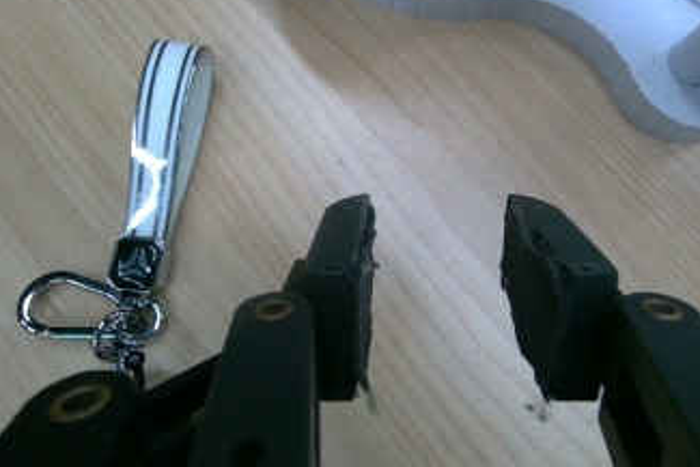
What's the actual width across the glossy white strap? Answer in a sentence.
A gripper closing on the glossy white strap needs an opening of about 0.8 in.
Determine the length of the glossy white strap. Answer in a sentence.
In the real world, the longest dimension of the glossy white strap is about 2.7 in.
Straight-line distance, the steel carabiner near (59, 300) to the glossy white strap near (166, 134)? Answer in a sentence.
As the crow flies, the steel carabiner to the glossy white strap is 2.7 in.
